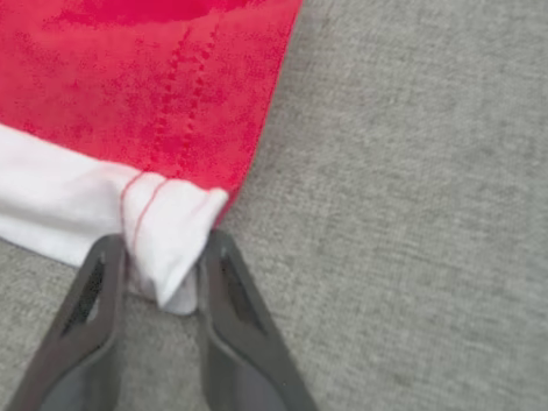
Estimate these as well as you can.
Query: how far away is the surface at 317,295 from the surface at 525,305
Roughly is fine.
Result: 3 cm.
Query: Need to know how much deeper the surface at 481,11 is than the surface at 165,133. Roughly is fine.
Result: 3 cm.
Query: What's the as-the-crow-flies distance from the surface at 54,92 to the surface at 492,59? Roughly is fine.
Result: 9 cm.
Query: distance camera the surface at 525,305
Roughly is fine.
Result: 10 cm.
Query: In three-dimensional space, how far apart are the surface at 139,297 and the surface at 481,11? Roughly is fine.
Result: 10 cm.
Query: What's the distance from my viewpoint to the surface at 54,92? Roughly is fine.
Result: 11 cm.
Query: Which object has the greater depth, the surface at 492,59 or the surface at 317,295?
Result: The surface at 492,59.
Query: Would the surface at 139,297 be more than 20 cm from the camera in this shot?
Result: Nope.
